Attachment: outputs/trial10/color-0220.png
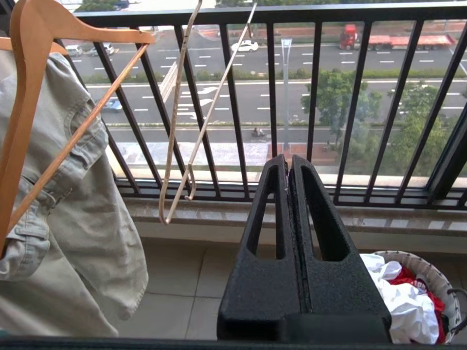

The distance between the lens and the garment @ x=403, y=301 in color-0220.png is 0.891 metres.
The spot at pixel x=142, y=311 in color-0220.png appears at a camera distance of 1.396 metres.
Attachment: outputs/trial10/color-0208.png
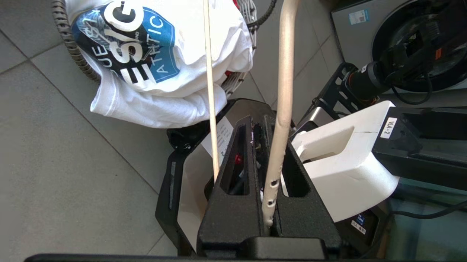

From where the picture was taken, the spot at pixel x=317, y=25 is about 1.328 metres away.
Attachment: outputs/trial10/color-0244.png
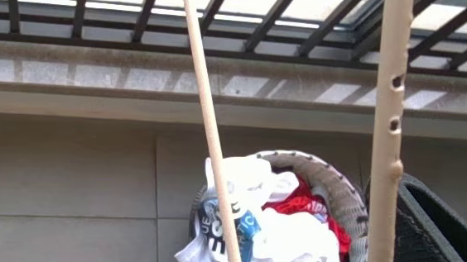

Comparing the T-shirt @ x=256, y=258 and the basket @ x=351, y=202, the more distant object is the basket.
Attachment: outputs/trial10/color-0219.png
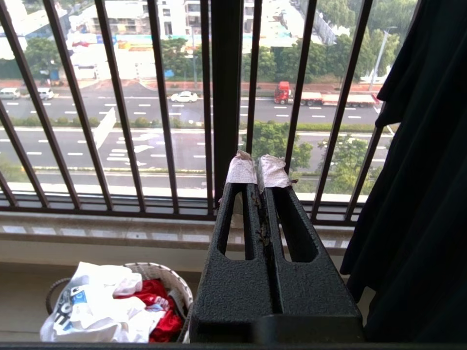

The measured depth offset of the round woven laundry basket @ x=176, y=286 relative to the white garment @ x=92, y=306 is 0.165 metres.
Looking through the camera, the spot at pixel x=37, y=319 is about 1.122 metres away.
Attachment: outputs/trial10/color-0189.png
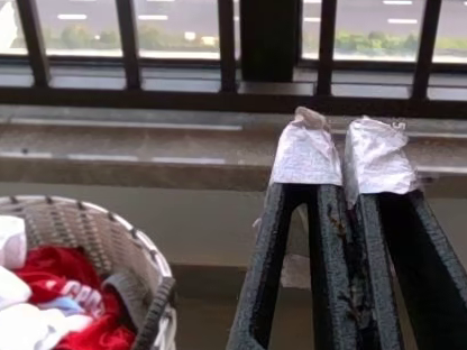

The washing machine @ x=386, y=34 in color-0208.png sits 1.245 metres from the camera.
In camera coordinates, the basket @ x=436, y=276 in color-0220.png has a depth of 1.013 metres.
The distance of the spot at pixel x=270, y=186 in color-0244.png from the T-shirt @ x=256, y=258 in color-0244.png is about 0.177 metres.
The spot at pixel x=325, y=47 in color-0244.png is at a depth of 1.297 metres.
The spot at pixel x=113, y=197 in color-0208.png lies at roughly 0.670 metres from the camera.
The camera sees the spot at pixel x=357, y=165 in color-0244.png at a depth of 1.590 metres.
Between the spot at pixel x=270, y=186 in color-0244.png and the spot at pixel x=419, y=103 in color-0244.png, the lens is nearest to the spot at pixel x=270, y=186 in color-0244.png.
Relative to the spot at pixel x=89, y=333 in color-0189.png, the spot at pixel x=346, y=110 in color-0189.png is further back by 0.315 metres.
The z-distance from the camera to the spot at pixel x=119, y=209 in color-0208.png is 0.682 metres.
